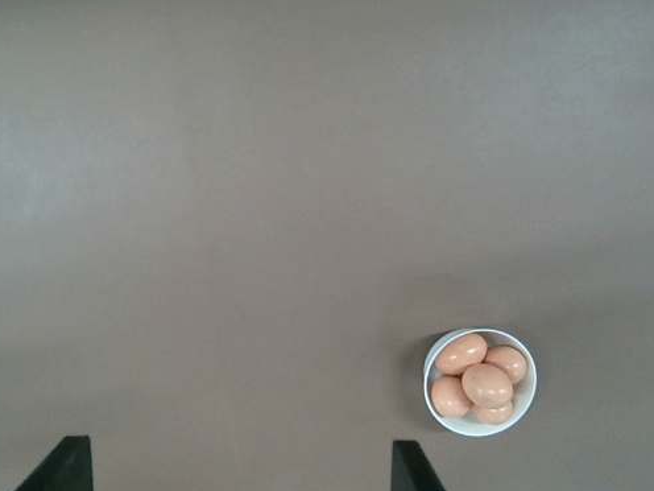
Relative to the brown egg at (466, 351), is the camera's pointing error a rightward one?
no
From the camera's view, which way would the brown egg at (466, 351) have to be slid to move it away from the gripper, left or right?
right
